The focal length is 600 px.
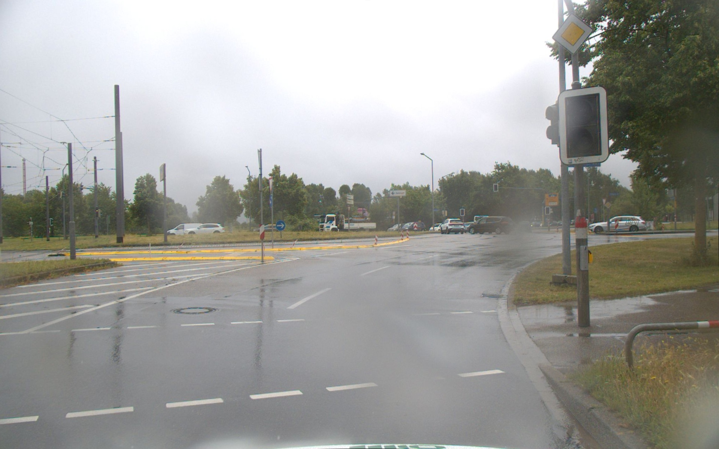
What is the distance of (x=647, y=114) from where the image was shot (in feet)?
55.1

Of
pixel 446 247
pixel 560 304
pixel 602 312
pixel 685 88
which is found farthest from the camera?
pixel 446 247

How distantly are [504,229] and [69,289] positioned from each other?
157ft

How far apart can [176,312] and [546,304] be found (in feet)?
20.8

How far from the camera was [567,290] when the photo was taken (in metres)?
12.1

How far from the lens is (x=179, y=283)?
14.0m

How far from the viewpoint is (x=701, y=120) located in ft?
53.2

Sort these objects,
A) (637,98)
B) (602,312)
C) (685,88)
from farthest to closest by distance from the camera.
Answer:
(637,98) > (685,88) > (602,312)

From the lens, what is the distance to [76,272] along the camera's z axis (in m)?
16.4

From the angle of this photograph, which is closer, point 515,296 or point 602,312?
point 602,312

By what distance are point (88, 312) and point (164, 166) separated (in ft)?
76.8

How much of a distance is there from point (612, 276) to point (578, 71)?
24.6 ft

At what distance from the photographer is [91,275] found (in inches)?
628

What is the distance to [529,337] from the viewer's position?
8.09 metres

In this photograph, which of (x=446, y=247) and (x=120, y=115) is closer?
(x=446, y=247)

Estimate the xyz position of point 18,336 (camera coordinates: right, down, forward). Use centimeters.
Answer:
(-452, 144, 790)

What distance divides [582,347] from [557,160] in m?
2.58

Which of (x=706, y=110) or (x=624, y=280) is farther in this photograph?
(x=706, y=110)

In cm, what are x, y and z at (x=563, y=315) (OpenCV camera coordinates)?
(306, 139, 935)

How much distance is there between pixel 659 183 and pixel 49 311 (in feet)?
70.3

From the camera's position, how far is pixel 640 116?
16.2 meters

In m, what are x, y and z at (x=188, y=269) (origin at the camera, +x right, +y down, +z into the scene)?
(-5.20, 1.38, 17.77)

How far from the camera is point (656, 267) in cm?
1715
